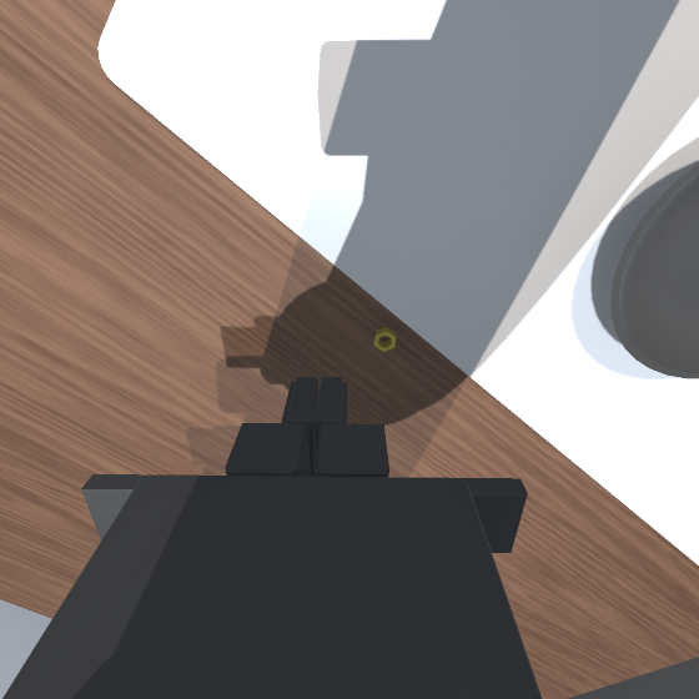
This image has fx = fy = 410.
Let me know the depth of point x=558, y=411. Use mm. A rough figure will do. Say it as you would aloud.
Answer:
two hundred twelve millimetres
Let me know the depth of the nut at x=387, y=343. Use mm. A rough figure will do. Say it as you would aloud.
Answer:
one hundred ninety-five millimetres
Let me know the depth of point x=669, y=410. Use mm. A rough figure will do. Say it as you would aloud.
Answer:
two hundred eight millimetres
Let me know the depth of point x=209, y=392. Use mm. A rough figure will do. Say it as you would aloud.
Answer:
two hundred seventeen millimetres
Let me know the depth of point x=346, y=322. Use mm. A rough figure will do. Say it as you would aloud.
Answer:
one hundred ninety-two millimetres
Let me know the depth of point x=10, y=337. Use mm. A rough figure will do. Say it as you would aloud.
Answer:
two hundred four millimetres
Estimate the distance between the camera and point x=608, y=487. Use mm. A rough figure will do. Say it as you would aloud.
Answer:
two hundred thirty-nine millimetres
